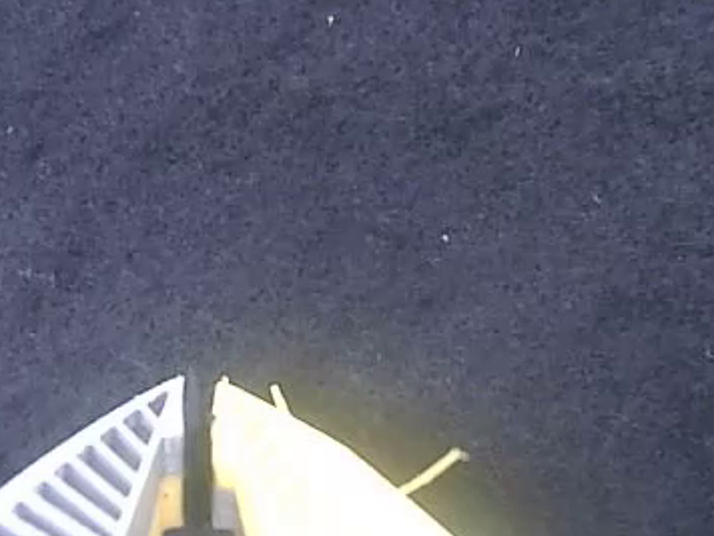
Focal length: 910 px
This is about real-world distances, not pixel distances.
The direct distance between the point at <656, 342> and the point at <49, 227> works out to 3 inches.
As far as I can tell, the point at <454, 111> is 5 inches from the camera.
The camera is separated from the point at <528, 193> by 5 inches.
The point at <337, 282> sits 5 inches from the camera.
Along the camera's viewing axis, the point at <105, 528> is 4 inches out.
